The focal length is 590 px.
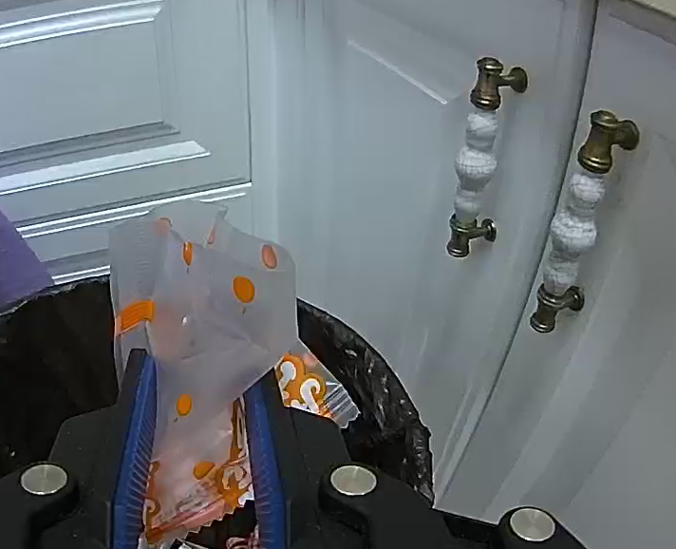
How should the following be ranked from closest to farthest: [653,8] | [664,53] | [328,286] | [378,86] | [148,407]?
[148,407]
[653,8]
[664,53]
[378,86]
[328,286]

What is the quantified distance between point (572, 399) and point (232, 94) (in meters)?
0.469

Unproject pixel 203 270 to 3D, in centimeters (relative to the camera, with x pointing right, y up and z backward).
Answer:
(-2.7, 0.1, -11.6)

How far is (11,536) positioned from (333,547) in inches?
1.61

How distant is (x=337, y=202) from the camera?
56.0cm

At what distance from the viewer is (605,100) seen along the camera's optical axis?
24.6cm

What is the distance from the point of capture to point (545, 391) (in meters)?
0.334

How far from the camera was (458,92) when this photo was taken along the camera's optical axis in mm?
341

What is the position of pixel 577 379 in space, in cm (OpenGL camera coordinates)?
(13.6, -5.9, -30.6)

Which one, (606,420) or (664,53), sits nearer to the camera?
(664,53)

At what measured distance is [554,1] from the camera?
244 millimetres

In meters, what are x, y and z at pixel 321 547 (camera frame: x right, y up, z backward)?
(-0.001, -0.036, -0.071)

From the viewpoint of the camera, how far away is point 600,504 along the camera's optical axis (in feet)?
0.976

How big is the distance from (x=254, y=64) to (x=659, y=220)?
0.473m

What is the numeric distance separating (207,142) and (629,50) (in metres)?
0.496

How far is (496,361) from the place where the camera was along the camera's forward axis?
0.376m

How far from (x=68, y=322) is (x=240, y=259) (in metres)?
0.249

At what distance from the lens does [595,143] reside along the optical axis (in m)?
0.230

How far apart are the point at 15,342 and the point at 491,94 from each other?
0.298m

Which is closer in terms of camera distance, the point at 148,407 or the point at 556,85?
the point at 148,407

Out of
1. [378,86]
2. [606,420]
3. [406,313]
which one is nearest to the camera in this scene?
[606,420]

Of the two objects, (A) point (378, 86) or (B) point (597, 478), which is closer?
(B) point (597, 478)

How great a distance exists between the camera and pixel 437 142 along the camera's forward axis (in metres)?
0.376
